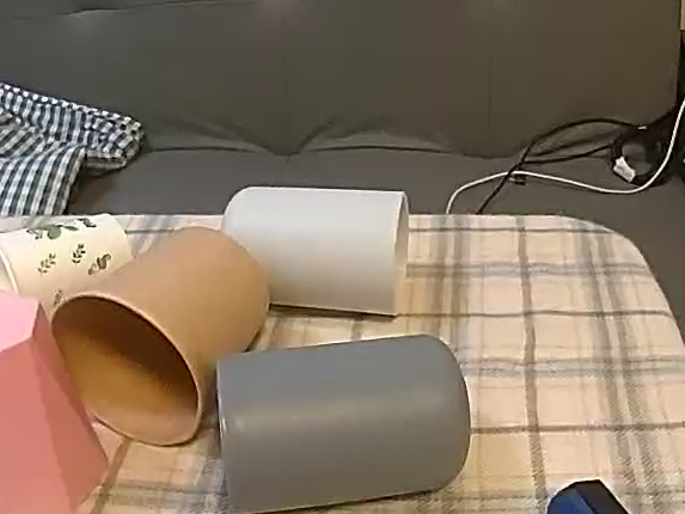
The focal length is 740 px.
Prompt: Determine the physical width of the grey cup at (344, 421).
(A) 66 millimeters
(B) 33 millimeters
(C) 94 millimeters
(D) 46 millimeters
Response: (A) 66 millimeters

Prompt: Can you tell how far the grey cup at (344, 421) is from the camera?
(A) 284 millimeters
(B) 97 millimeters
(C) 166 millimeters
Response: (A) 284 millimeters

Prompt: Please tell me the depth of the pink hexagonal cup at (32, 442) as seen from the camera.
(A) 1361 millimeters
(B) 305 millimeters
(C) 2876 millimeters
(D) 644 millimeters
Response: (B) 305 millimeters

Prompt: Before I go further, how long is the grey cup at (344, 421)?
(A) 51 millimeters
(B) 101 millimeters
Response: (B) 101 millimeters

Prompt: i need the depth for the brown cup at (191, 280)
(A) 349 millimeters
(B) 167 millimeters
Response: (A) 349 millimeters

